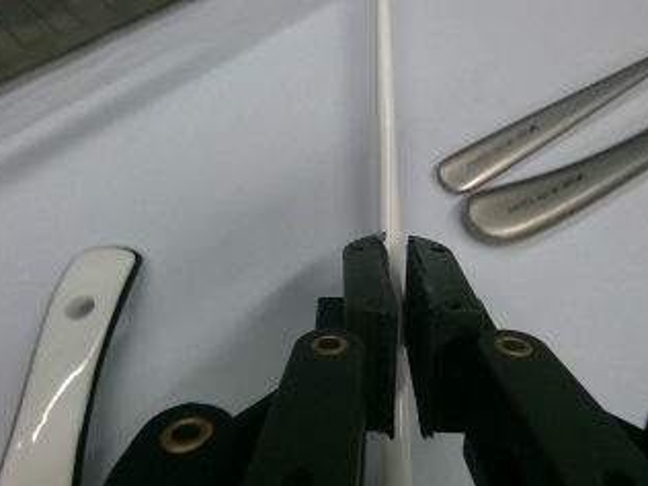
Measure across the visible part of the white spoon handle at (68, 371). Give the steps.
Actual span ≈ 1.5 cm
Opposite edges: (33, 361), (94, 379)
Span in the image = √((94 − 33)² + (379 − 361)²) = 64 px
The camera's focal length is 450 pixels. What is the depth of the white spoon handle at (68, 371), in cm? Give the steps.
Depth = focal length × actual span ÷ span in the image = 450 × 1.5 ÷ 64 = 10.5 cm
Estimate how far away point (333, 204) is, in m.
0.132
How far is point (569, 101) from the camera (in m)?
0.154
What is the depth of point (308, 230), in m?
0.128
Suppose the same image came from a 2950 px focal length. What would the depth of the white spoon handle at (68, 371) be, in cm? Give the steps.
Depth = focal length × actual span ÷ span in the image = 2950 × 1.5 ÷ 64 = 69.1 cm
